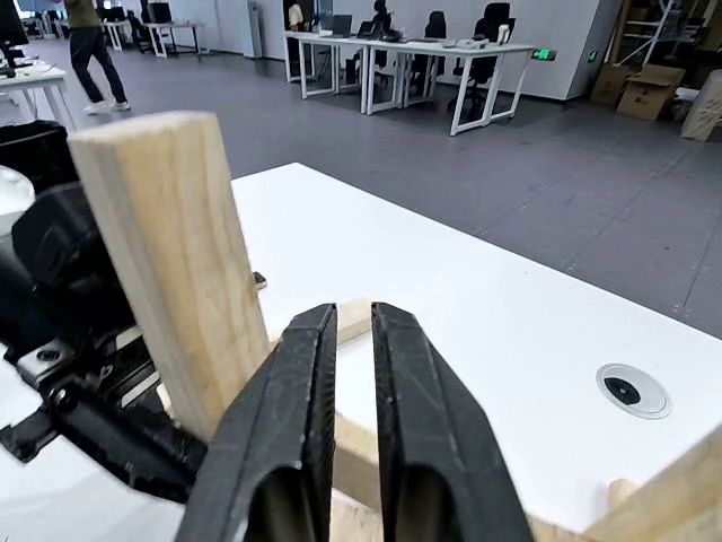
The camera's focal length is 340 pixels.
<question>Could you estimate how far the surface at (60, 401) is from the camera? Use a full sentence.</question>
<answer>The distance from the camera to the surface at (60, 401) comes out to 11.9 centimeters.</answer>
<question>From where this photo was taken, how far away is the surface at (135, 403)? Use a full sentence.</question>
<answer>The photo places the surface at (135, 403) at a depth of 13.0 centimeters.</answer>
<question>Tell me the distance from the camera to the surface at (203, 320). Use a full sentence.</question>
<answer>The depth of the surface at (203, 320) is 9.2 centimeters.</answer>
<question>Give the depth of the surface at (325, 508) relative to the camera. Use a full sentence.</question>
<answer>Along the camera's viewing axis, the surface at (325, 508) is 6.4 centimeters out.</answer>
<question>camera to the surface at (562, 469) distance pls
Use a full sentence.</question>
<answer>The distance from the camera to the surface at (562, 469) comes out to 24.9 centimeters.</answer>
